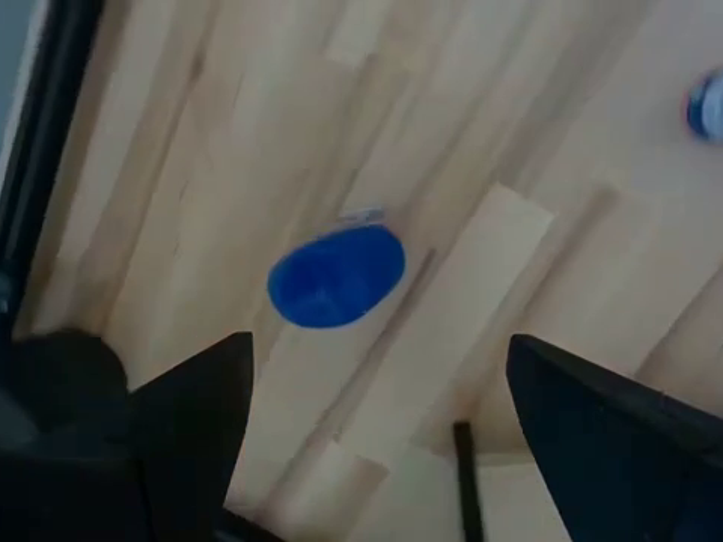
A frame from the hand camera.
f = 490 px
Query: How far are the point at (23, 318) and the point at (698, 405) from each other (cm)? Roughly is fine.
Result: Straight-line distance, the point at (23, 318) to the point at (698, 405): 46 centimetres.
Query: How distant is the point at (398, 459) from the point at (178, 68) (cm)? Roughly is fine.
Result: From the point at (178, 68) to the point at (398, 459) it is 29 centimetres.
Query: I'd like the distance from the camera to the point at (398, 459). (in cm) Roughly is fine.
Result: The camera depth at the point at (398, 459) is 34 centimetres.
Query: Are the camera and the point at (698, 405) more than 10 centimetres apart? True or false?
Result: True
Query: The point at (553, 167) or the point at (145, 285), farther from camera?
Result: Of the two, the point at (553, 167) and the point at (145, 285), the farther is the point at (145, 285).
